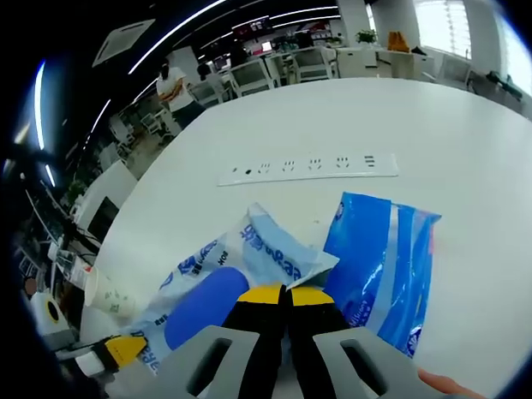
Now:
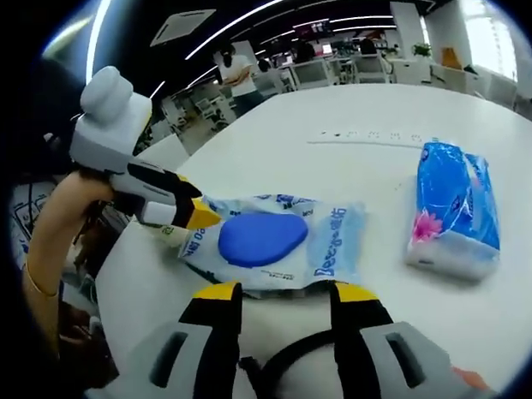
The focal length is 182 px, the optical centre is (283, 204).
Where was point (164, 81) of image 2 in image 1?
[109, 100]
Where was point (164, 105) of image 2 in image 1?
[113, 124]
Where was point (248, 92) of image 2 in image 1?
[183, 106]
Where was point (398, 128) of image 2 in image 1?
[322, 149]
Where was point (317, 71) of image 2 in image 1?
[255, 71]
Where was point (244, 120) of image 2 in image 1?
[172, 148]
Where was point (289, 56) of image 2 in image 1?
[228, 59]
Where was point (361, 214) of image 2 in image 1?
hidden
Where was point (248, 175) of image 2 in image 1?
[165, 235]
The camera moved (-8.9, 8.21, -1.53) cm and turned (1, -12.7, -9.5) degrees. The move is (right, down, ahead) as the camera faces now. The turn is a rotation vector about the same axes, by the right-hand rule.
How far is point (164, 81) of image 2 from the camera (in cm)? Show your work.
Same point in image 1: (109, 100)
Lens distortion: too large to triangulate
Depth ≈ 327.0 cm
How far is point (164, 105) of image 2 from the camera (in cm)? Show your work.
Same point in image 1: (113, 124)
Lens distortion: too large to triangulate
Depth ≈ 363.6 cm
